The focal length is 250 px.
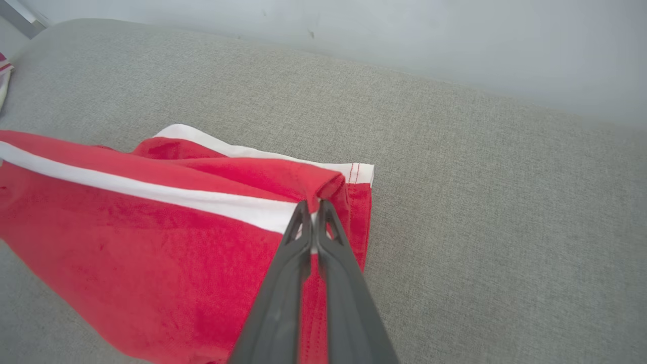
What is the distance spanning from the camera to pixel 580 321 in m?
0.149

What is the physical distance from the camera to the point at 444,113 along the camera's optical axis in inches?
9.02

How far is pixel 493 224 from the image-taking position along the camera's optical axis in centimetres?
17.8

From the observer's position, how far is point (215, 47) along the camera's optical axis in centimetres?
29.9

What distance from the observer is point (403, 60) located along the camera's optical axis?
394 mm

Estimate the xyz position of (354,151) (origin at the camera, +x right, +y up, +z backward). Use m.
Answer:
(0.027, 0.024, -0.211)

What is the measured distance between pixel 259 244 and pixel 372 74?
0.207m

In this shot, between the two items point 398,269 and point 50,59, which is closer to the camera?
point 398,269

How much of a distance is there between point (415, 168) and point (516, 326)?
0.124 meters

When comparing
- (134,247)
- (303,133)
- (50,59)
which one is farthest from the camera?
(50,59)

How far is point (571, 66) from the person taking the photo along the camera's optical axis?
11.67 inches

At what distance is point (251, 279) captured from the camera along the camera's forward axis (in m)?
0.150

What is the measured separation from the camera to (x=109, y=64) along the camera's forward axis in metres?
0.299

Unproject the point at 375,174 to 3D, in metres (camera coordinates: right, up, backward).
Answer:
(0.043, 0.005, -0.201)

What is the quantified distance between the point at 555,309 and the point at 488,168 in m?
0.106

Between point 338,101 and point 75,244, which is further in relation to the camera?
point 338,101

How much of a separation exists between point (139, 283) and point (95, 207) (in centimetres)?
6.9

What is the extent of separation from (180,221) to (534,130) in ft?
0.980

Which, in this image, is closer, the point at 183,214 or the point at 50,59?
the point at 183,214

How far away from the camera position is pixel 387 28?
14.15 inches

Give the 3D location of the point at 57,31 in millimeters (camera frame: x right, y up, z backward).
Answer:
(-443, 250, -383)

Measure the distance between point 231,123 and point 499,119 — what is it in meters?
0.250

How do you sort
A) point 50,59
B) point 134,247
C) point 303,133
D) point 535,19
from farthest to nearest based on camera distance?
point 50,59 → point 535,19 → point 303,133 → point 134,247
